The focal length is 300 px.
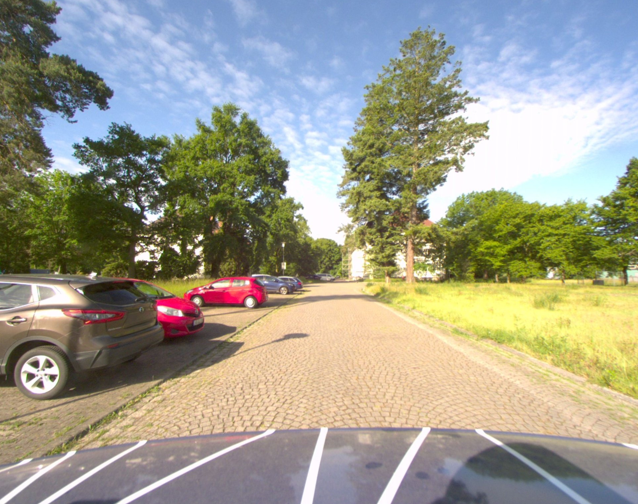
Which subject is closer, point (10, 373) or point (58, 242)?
point (10, 373)

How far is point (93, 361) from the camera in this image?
12.5 ft

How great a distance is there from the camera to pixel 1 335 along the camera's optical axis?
369 cm

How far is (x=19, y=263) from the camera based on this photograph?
42.4m

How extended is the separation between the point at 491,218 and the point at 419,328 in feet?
120

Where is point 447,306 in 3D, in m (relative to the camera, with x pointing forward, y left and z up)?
(13.22, -5.76, -2.45)

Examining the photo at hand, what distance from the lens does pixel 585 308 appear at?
13154 mm

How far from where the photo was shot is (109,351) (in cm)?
408

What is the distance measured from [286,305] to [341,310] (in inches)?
172

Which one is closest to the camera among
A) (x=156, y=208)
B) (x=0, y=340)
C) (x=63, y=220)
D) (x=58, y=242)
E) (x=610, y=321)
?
(x=0, y=340)

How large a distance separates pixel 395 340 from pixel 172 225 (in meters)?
34.6

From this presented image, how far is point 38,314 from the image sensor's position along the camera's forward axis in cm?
397

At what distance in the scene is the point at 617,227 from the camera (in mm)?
26039

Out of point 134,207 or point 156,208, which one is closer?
point 134,207

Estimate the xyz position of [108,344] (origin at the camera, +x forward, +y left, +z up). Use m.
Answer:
(4.06, 2.83, -1.26)

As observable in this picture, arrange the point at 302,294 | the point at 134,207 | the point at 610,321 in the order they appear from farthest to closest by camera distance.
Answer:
the point at 134,207
the point at 302,294
the point at 610,321

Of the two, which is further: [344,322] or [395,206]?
[395,206]

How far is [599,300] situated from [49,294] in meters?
22.6

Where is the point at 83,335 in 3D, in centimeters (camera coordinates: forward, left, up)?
(382, 297, -107)

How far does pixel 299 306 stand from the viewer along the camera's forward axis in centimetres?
1561

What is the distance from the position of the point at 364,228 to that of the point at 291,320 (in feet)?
89.5

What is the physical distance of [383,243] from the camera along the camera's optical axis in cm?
3518

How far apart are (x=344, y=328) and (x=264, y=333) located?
241cm
